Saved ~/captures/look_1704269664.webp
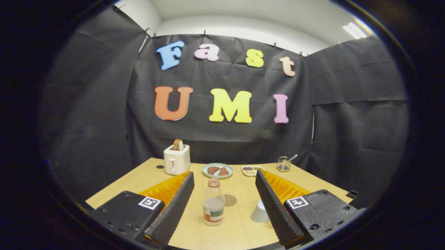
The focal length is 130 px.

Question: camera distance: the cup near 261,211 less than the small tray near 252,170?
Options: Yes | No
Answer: Yes

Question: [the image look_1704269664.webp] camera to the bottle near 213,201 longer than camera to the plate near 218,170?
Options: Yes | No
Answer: No

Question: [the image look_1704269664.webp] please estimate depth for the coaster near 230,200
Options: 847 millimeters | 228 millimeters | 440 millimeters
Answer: 440 millimeters

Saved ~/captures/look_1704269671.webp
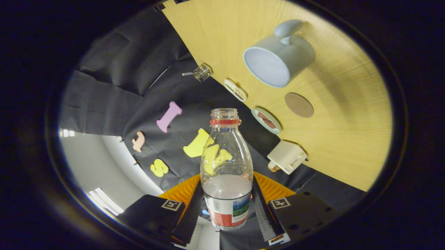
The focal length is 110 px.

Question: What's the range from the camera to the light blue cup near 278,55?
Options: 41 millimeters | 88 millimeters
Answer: 88 millimeters

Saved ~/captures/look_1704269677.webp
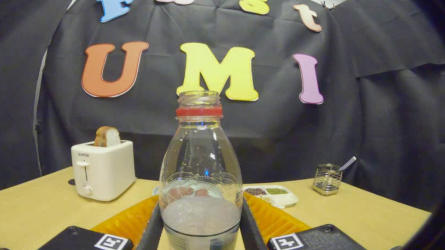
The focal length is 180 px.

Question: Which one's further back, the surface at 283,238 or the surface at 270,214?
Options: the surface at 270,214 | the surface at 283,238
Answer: the surface at 270,214

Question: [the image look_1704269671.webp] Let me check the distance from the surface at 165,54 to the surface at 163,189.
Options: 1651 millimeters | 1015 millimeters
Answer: 1651 millimeters

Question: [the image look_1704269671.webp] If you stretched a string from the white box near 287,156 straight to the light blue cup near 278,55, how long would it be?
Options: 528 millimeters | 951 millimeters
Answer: 528 millimeters

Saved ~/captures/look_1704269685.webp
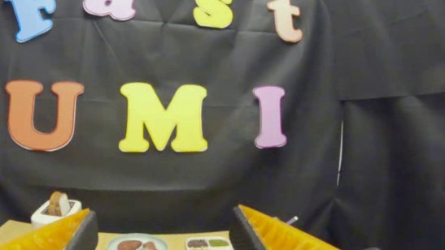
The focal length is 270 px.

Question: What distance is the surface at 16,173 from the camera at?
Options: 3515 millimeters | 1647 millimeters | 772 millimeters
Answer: 772 millimeters

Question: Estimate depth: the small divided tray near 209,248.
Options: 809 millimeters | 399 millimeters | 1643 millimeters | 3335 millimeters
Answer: 809 millimeters

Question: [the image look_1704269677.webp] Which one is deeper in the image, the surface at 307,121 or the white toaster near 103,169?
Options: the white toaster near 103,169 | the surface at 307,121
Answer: the surface at 307,121

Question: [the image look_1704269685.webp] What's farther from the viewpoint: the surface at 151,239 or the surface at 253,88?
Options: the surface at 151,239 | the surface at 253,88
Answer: the surface at 253,88

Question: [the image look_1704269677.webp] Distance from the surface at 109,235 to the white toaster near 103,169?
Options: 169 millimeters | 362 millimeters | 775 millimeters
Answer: 362 millimeters

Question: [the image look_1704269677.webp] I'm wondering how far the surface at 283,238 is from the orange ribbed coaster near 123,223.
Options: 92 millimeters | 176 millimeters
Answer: 92 millimeters

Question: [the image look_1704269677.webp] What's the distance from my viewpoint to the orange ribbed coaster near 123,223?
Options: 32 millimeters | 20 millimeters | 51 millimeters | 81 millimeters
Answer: 81 millimeters

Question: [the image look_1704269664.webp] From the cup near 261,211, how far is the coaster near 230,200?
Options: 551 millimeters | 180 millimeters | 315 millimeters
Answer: 180 millimeters

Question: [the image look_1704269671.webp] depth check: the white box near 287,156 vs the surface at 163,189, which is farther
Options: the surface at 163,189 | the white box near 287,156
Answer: the surface at 163,189

